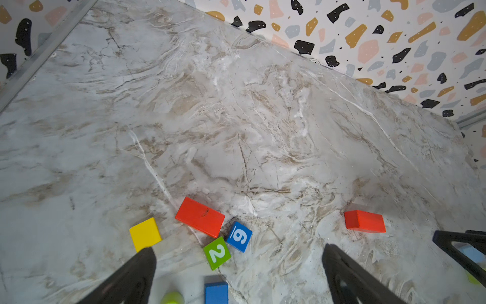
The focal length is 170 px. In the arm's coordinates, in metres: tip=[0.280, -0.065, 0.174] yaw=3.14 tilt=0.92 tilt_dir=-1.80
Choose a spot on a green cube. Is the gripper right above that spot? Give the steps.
Green cube: at (216, 251)
Where the gripper would land: (204, 250)
Gap right in the picture ~ 0.016 m
Gap up in the picture ~ -0.002 m
Picture right, in the arm's axes = (cos(yaw), sin(yaw)) = (cos(3.14), sin(3.14)) = (-1.000, 0.002)
Picture up, in the arm's axes = (-sin(yaw), cos(yaw)) = (-0.002, -1.000)
Move = gap right * picture right + gap up * picture up = 0.016 * (-1.000, 0.002) + (-0.002) * (-0.002, -1.000) = (-0.016, 0.002) m
New position = tip + move = (0.280, -0.065) + (-0.016, 0.002) = (0.264, -0.063) m
Distance to move = sqrt((-0.016)**2 + 0.002**2) = 0.016 m
Lined up (within 0.02 m)? 0.016 < 0.02, so yes
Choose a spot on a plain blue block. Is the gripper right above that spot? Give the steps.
Plain blue block: at (215, 289)
Where the gripper would land: (204, 250)
Gap right in the picture ~ 0.016 m
Gap up in the picture ~ -0.042 m
Picture right, in the arm's axes = (cos(yaw), sin(yaw)) = (cos(3.14), sin(3.14)) = (-1.000, 0.002)
Picture up, in the arm's axes = (-sin(yaw), cos(yaw)) = (-0.002, -1.000)
Move = gap right * picture right + gap up * picture up = 0.016 * (-1.000, 0.002) + (-0.042) * (-0.002, -1.000) = (-0.016, 0.042) m
New position = tip + move = (0.280, -0.065) + (-0.016, 0.042) = (0.264, -0.023) m
Distance to move = sqrt((-0.016)**2 + 0.042**2) = 0.045 m
Lined up (within 0.02 m)? 0.045 >= 0.02, so no
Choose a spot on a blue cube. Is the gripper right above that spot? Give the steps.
Blue cube: at (238, 239)
Where the gripper would land: (204, 250)
Gap right in the picture ~ 0.047 m
Gap up in the picture ~ 0.013 m
Picture right, in the arm's axes = (cos(yaw), sin(yaw)) = (cos(3.14), sin(3.14)) = (-1.000, 0.002)
Picture up, in the arm's axes = (-sin(yaw), cos(yaw)) = (-0.002, -1.000)
Move = gap right * picture right + gap up * picture up = 0.047 * (-1.000, 0.002) + 0.013 * (-0.002, -1.000) = (-0.047, -0.013) m
New position = tip + move = (0.280, -0.065) + (-0.047, -0.013) = (0.233, -0.078) m
Distance to move = sqrt((-0.047)**2 + (-0.013)**2) = 0.049 m
Lined up (within 0.02 m)? 0.049 >= 0.02, so no
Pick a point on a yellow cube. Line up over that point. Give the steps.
Yellow cube: at (144, 232)
Where the gripper would land: (204, 250)
Gap right in the picture ~ -0.078 m
Gap up in the picture ~ 0.021 m
Picture right, in the arm's axes = (cos(yaw), sin(yaw)) = (cos(3.14), sin(3.14)) = (-1.000, 0.002)
Picture up, in the arm's axes = (-sin(yaw), cos(yaw)) = (-0.002, -1.000)
Move = gap right * picture right + gap up * picture up = -0.078 * (-1.000, 0.002) + 0.021 * (-0.002, -1.000) = (0.078, -0.021) m
New position = tip + move = (0.280, -0.065) + (0.078, -0.021) = (0.358, -0.086) m
Distance to move = sqrt(0.078**2 + (-0.021)**2) = 0.081 m
Lined up before the move (within 0.02 m)? 0.081 >= 0.02, so no
